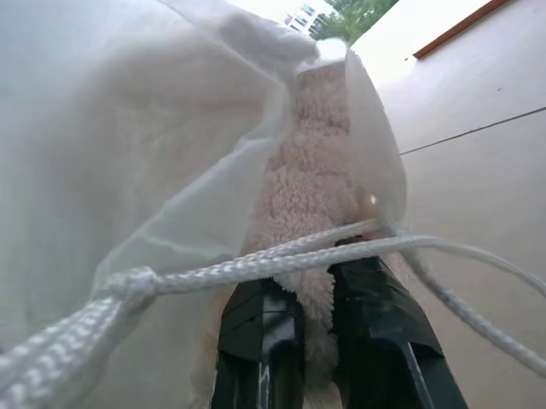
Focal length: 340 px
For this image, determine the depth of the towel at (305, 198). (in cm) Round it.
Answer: 8 cm.
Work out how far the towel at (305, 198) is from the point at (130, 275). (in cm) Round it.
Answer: 4 cm.
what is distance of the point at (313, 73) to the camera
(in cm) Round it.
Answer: 9 cm.
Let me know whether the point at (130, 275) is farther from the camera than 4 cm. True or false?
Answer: True.
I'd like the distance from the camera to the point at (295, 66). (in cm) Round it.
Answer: 11 cm.
